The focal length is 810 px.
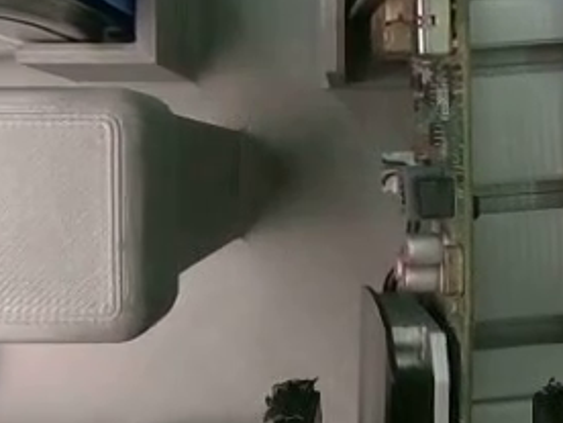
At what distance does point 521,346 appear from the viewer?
23.1 cm

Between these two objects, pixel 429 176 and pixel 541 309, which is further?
pixel 541 309

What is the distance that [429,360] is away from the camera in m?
0.154

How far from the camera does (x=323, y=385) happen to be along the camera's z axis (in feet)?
0.762

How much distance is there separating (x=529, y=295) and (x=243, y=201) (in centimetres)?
8.7

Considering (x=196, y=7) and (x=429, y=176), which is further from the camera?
(x=196, y=7)

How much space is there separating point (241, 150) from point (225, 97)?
0.016 m

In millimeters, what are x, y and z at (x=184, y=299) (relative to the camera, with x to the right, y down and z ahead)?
(-27, 25, 235)

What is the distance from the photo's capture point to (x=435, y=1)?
144mm

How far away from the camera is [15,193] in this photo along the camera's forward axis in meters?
0.092

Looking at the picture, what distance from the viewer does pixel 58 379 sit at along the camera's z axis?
0.240 m

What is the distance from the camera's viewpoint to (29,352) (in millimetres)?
240

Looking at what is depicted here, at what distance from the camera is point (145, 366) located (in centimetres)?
23.7

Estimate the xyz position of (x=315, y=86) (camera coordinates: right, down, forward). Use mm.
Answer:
(10, -35, 226)

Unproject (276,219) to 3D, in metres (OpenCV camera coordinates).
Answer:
(-0.001, 0.002, 0.231)

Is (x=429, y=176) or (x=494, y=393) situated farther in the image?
(x=494, y=393)

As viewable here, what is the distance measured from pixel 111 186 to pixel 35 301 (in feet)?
0.050

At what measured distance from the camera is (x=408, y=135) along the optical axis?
22.5cm

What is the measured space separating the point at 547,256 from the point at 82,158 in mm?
170

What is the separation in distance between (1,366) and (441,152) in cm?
14.9

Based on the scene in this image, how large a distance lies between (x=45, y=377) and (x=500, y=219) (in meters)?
0.138
